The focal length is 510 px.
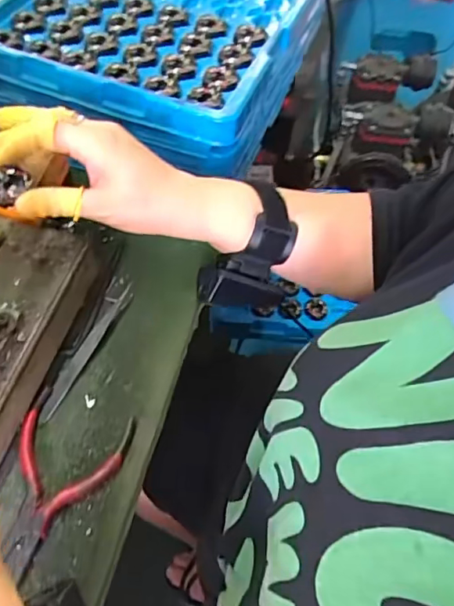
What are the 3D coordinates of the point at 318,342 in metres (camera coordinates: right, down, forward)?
(0.051, 0.023, 0.300)

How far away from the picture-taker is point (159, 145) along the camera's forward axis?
427mm

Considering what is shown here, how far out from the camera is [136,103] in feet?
1.33

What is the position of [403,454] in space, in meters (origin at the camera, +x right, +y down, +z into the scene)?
(0.072, 0.062, 0.222)

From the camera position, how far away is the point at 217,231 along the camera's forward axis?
36.9 cm

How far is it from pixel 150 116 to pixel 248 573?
0.33 metres

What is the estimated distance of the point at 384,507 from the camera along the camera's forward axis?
21.8 cm

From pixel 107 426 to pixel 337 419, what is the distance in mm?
165

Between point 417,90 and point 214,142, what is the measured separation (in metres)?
0.76

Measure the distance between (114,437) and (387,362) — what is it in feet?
0.62

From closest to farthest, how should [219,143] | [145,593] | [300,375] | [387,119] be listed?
1. [300,375]
2. [219,143]
3. [387,119]
4. [145,593]

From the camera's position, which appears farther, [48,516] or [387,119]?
[387,119]

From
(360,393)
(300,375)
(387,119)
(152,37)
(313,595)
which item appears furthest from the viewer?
(387,119)

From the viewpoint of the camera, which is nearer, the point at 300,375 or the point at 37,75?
the point at 300,375

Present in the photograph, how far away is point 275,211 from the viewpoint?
37.8cm

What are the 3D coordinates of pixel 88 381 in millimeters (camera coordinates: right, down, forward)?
(-99, 56, 358)

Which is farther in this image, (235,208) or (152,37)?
(152,37)

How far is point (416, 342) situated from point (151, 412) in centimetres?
19.0

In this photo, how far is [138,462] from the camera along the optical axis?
33.8 centimetres

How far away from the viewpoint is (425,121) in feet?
2.96

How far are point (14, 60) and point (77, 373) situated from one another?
0.906 feet

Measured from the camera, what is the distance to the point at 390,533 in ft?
0.69

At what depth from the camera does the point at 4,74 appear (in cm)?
42.7
